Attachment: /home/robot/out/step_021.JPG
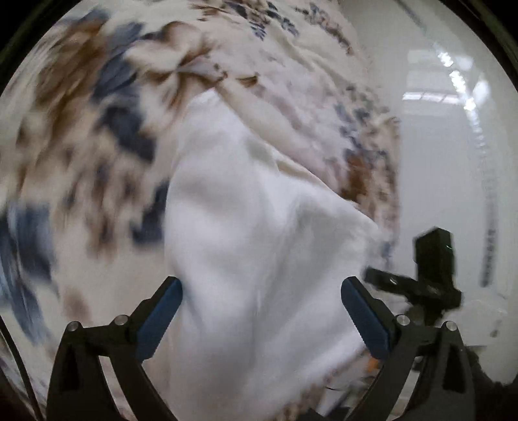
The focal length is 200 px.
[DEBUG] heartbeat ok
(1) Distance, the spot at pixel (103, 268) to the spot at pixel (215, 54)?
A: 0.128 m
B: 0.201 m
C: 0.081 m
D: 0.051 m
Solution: B
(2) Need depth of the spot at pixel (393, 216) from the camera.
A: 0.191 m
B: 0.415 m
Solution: B
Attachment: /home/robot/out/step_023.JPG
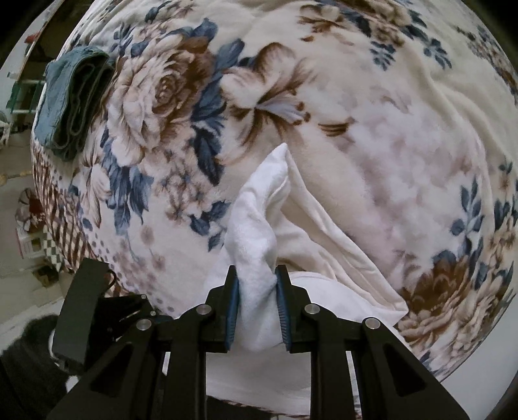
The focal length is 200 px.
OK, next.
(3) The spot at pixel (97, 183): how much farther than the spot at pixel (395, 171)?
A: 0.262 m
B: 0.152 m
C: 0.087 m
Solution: C
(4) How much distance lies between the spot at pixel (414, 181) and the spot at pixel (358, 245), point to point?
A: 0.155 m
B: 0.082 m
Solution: B
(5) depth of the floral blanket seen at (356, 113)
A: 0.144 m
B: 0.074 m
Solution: A
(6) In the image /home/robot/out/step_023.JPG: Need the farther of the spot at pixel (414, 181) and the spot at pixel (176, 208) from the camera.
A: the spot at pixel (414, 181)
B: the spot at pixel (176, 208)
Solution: B
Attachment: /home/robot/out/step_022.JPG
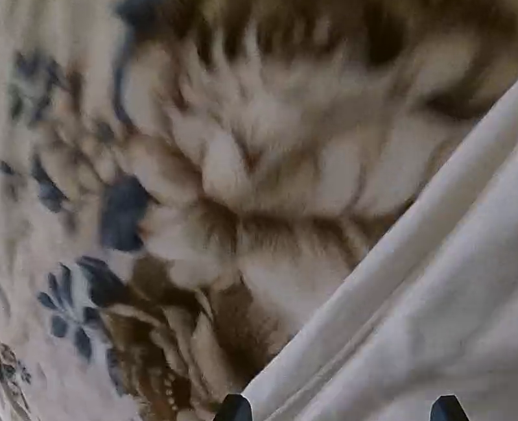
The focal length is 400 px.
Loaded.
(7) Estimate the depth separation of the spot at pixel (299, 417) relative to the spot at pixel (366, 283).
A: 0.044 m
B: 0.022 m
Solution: B
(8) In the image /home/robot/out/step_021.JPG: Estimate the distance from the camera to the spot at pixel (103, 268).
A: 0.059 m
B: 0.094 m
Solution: B
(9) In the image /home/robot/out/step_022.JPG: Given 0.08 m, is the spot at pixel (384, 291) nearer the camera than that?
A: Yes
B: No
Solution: B
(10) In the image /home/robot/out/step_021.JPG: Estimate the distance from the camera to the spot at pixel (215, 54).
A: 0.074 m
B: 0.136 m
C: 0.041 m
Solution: B
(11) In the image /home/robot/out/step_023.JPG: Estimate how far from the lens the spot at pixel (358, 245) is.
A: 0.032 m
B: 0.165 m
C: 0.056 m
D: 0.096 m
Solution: B
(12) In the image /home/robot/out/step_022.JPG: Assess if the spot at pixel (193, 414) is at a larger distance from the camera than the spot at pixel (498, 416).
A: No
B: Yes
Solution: B
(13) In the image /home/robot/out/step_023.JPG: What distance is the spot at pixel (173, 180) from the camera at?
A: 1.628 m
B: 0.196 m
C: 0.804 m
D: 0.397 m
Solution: B
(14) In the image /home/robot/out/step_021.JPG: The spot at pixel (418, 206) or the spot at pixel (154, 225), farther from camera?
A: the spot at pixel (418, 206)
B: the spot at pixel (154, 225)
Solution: A
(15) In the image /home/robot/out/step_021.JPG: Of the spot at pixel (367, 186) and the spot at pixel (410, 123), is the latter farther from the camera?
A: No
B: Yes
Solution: B
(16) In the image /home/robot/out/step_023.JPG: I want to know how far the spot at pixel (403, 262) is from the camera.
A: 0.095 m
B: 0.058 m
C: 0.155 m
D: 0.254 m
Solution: C
